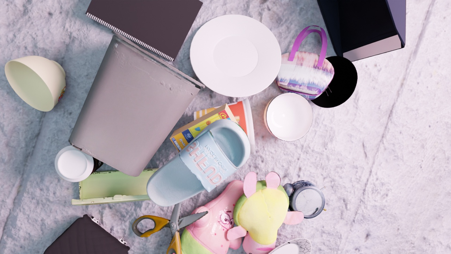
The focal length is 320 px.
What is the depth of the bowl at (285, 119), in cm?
76.6
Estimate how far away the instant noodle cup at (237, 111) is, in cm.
72.4
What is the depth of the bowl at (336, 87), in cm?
77.2
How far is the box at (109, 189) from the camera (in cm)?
72.4
